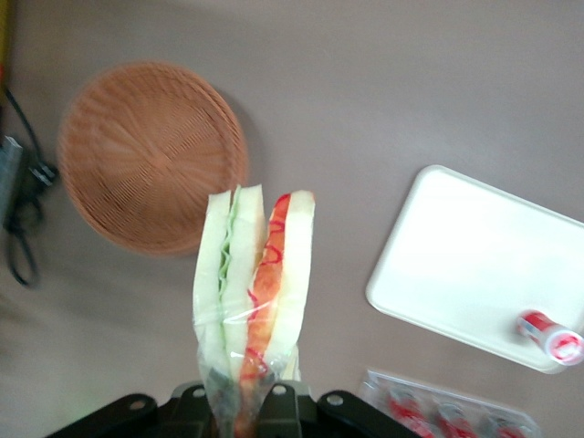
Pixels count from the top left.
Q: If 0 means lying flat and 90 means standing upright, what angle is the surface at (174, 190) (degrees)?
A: 1 degree.
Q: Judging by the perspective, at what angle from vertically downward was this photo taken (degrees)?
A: 10 degrees.
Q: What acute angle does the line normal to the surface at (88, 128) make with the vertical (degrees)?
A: 45 degrees.
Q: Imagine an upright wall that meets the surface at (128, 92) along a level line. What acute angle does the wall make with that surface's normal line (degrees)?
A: 41 degrees.
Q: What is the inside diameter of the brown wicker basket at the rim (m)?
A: 0.27 metres.
